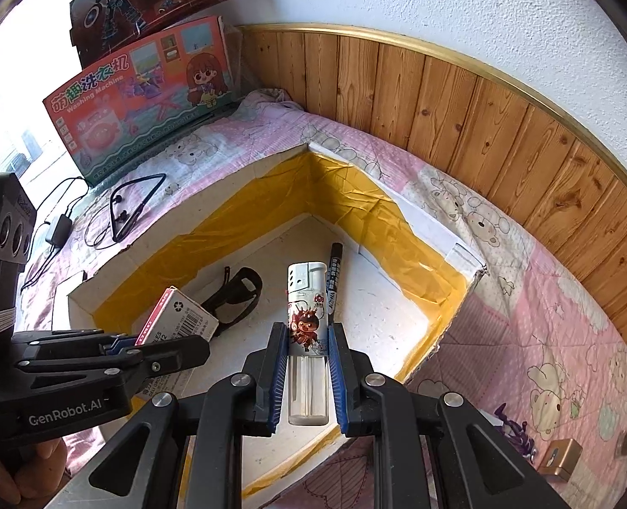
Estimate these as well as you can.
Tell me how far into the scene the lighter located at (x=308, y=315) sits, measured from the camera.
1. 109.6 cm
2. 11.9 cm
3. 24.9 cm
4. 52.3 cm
2. 11.9 cm
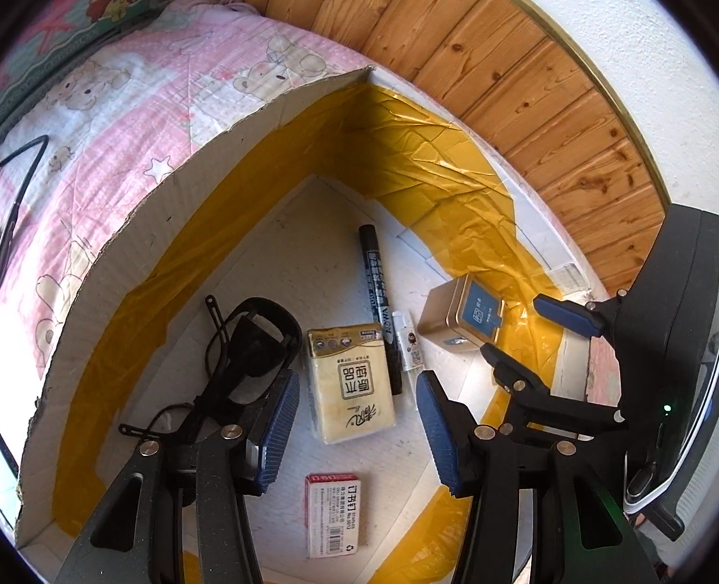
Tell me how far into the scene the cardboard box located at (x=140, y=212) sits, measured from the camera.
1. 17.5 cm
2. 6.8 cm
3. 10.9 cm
2. 6.8 cm
